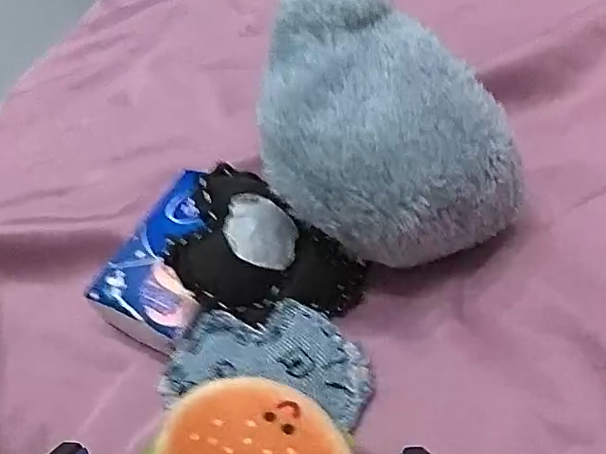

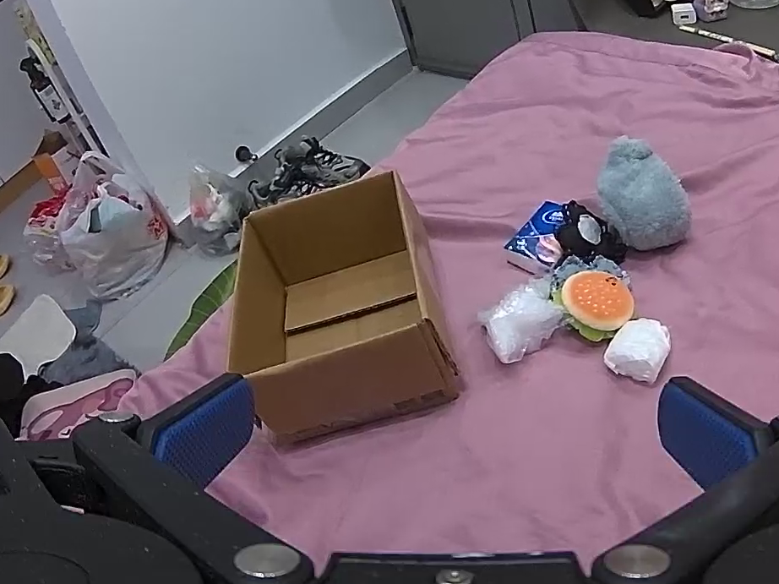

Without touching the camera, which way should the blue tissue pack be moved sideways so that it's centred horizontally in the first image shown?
right

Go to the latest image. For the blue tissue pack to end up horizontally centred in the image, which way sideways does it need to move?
left

